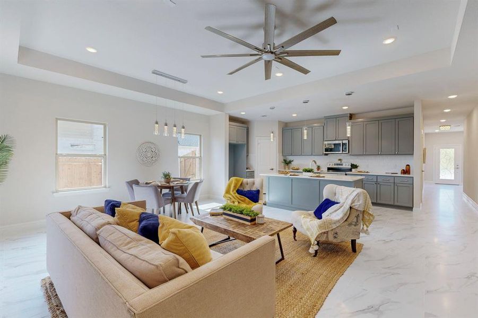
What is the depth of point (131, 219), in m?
1.792
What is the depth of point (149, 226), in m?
1.585
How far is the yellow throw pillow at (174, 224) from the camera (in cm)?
148.4
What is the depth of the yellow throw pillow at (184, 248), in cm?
120.9
